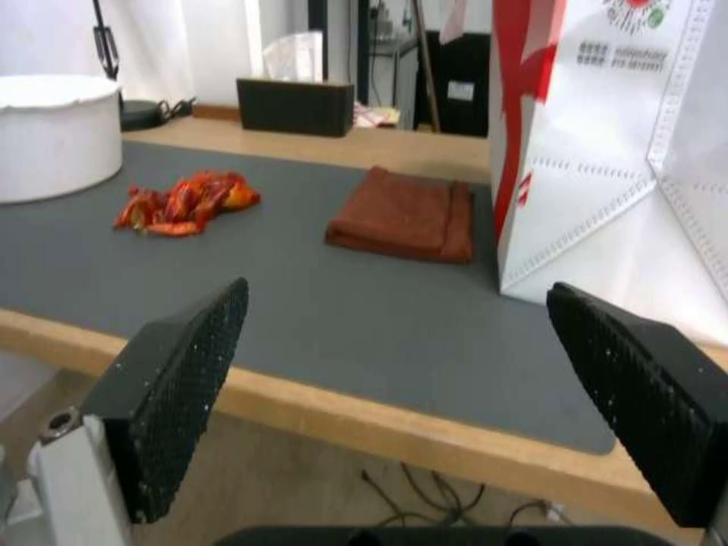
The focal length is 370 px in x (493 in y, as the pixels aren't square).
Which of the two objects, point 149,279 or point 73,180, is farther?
point 73,180

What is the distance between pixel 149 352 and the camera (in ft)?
0.27

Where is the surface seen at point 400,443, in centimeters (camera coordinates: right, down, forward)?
(2.2, 7.7, 23.4)

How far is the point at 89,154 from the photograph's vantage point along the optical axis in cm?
50.3

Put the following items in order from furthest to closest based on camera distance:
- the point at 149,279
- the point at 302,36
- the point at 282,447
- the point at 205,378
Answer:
the point at 282,447 → the point at 302,36 → the point at 149,279 → the point at 205,378

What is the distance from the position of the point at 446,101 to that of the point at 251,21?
6.634 ft

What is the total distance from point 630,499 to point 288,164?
0.55 m

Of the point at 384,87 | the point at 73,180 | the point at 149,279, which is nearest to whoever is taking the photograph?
the point at 149,279

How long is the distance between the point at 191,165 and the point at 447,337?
499mm

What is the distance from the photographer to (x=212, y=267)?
0.37 metres

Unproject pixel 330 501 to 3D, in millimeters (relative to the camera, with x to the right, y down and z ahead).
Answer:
(-97, 470, 1047)

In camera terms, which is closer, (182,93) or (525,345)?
(525,345)

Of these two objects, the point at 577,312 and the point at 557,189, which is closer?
the point at 577,312

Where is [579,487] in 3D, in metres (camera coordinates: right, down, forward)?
(0.125, 0.090, 0.214)

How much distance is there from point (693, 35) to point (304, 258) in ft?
1.11

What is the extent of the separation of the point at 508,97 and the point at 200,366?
0.34 metres

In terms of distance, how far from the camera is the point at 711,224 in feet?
0.94

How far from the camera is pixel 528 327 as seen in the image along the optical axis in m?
0.31

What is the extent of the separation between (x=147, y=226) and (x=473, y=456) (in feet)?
1.27

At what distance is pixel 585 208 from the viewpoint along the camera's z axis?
301 millimetres

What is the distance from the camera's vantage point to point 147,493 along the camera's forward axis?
7.1 centimetres

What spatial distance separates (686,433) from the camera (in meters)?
0.07

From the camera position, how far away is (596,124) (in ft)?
0.92
